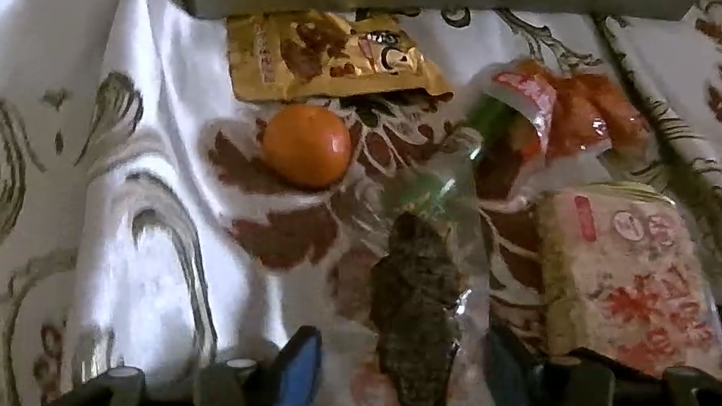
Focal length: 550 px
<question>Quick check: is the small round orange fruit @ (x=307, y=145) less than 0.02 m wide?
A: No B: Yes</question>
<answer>A</answer>
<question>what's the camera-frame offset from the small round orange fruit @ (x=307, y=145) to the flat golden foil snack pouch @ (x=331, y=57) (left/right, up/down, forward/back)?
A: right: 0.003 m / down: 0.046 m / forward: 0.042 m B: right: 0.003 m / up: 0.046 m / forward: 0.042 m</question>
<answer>B</answer>
